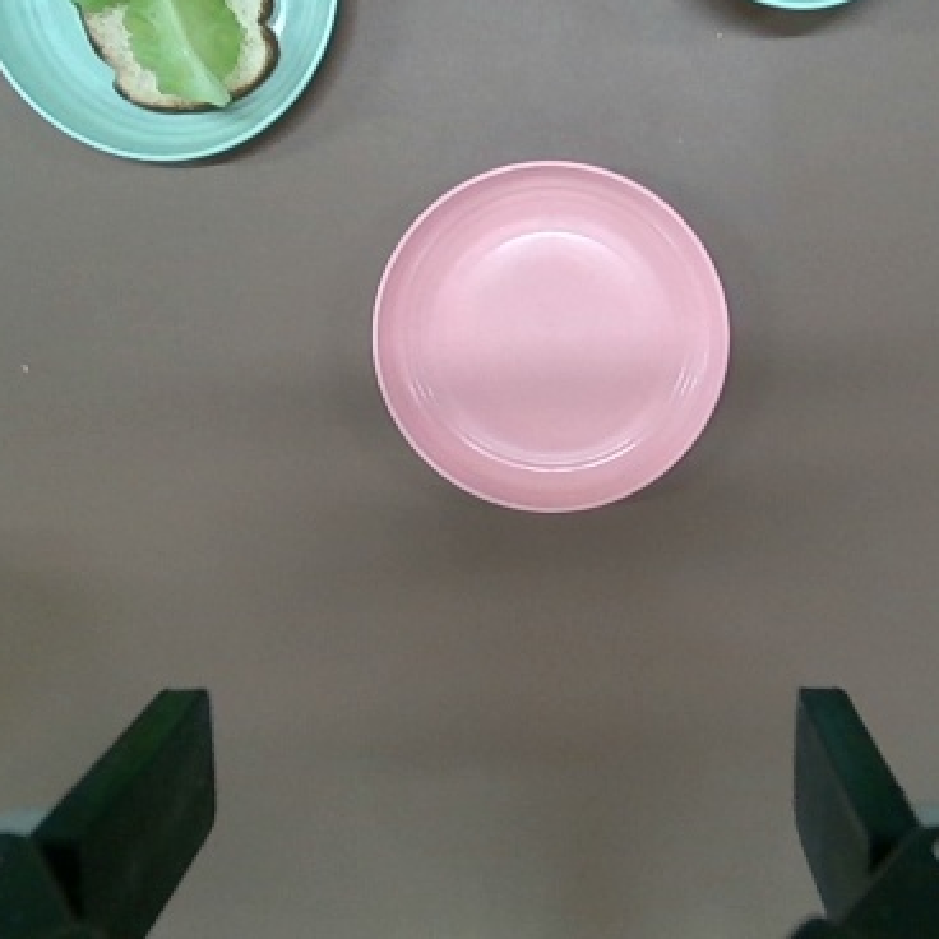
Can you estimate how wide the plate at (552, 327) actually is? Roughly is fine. 20 centimeters.
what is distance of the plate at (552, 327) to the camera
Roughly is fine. 57 centimeters.
